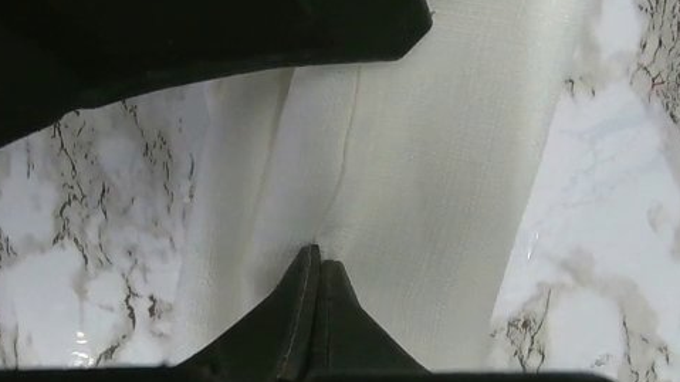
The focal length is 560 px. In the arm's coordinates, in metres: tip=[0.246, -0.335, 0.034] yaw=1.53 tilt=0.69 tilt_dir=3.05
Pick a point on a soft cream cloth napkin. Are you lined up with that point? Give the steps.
Soft cream cloth napkin: at (399, 166)
Spot straight below the gripper: (325, 255)
Gap right in the picture ≈ 0.022 m
Gap up in the picture ≈ 0.026 m
Picture right, in the arm's axes = (cos(yaw), sin(yaw)) = (cos(1.53), sin(1.53)) = (0.041, 0.999)
Picture up, in the arm's axes = (-sin(yaw), cos(yaw)) = (-0.999, 0.041)
Move = gap right × picture right + gap up × picture up = 0.022 × (0.041, 0.999) + 0.026 × (-0.999, 0.041) = (-0.025, 0.023) m
New position = tip + move = (0.246, -0.335) + (-0.025, 0.023) = (0.221, -0.312) m
Length of the move = √((-0.025)² + 0.023²) = 0.034 m
Lined up (within 0.02 m)? 0.034 ≥ 0.02, so no
